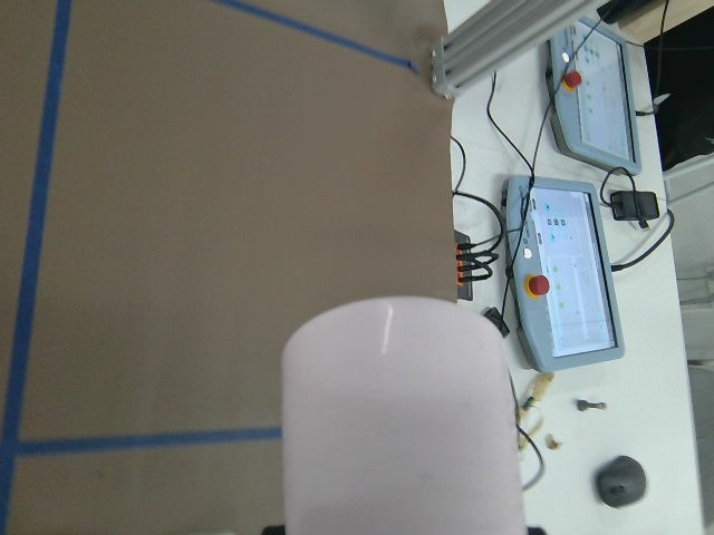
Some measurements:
Depth check: which is nearer the camera, pixel [97, 515] or pixel [584, 273]?
A) pixel [97, 515]
B) pixel [584, 273]
Answer: A) pixel [97, 515]
For pixel [327, 444] and pixel [521, 259], which is farther from the camera?
A) pixel [327, 444]
B) pixel [521, 259]
Answer: B) pixel [521, 259]
Farther one, pixel [278, 98] or pixel [590, 504]?
A) pixel [278, 98]
B) pixel [590, 504]
Answer: B) pixel [590, 504]
What depth does the camera see pixel [151, 46] at?
A) 43.2 centimeters
B) 85.0 centimeters
C) 167.2 centimeters
Answer: A) 43.2 centimeters
Straight-line distance, pixel [590, 504] to pixel [278, 98]?
A) 47.4 centimeters
B) 180.8 centimeters
C) 115.7 centimeters
D) 74.1 centimeters
Answer: D) 74.1 centimeters
From pixel [97, 515], how far is pixel [151, 46]?
A) 36.6 centimeters
B) 74.9 centimeters
C) 17.9 centimeters
Answer: A) 36.6 centimeters
